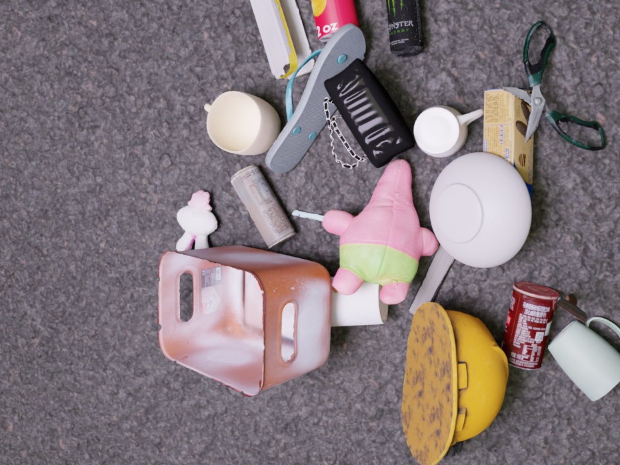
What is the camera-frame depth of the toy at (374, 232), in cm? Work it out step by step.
Edges: (394, 159), (394, 304)
Actual size across the view ~ 22.9 cm
Size in pixels = 304 - 159 = 145 px
Focal length ~ 610 px
Distance from the camera = focal length * actual size / size in pixels = 610 * 22.9 / 145 = 96.3 cm
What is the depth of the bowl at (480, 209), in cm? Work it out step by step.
Edges: (480, 152), (480, 268)
Actual size across the view ~ 17.4 cm
Size in pixels = 268 - 152 = 116 px
Distance from the camera = focal length * actual size / size in pixels = 610 * 17.4 / 116 = 91.5 cm
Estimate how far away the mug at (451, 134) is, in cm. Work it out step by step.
Edges: (418, 115), (482, 115)
Actual size across the view ~ 9.9 cm
Size in pixels = 482 - 418 = 64 px
Distance from the camera = focal length * actual size / size in pixels = 610 * 9.9 / 64 = 94.4 cm
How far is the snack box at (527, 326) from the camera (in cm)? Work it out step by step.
Edges: (537, 284), (517, 367)
Actual size across the view ~ 13.5 cm
Size in pixels = sqrt((537 - 517)**2 + (367 - 284)**2) = 85 px
Distance from the camera = focal length * actual size / size in pixels = 610 * 13.5 / 85 = 96.9 cm
